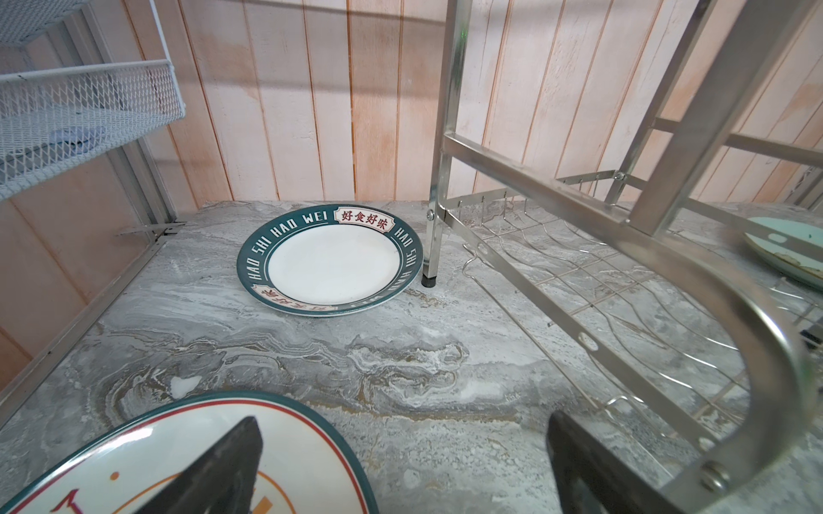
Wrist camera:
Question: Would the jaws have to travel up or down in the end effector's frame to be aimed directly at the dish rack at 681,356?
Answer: It's down in the gripper's frame.

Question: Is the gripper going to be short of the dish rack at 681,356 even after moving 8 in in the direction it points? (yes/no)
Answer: No

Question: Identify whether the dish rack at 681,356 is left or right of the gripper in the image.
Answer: Looks like right.

